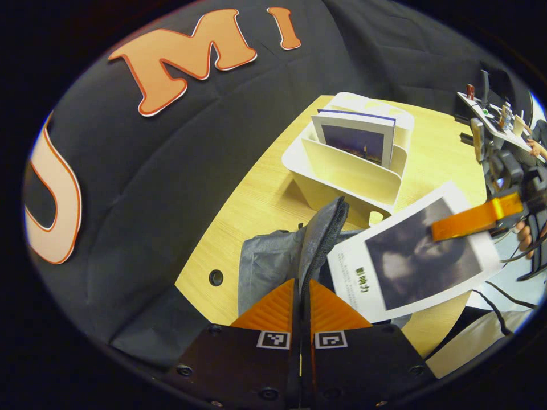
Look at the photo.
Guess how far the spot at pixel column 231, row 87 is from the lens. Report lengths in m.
0.387 metres
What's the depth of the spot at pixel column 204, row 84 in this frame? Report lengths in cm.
32.1 centimetres
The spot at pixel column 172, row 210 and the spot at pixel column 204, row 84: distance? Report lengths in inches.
14.3 inches
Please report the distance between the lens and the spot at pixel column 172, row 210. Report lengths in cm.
42.3 centimetres
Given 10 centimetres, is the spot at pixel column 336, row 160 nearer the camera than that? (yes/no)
no
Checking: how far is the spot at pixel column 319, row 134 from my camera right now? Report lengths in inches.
13.9 inches
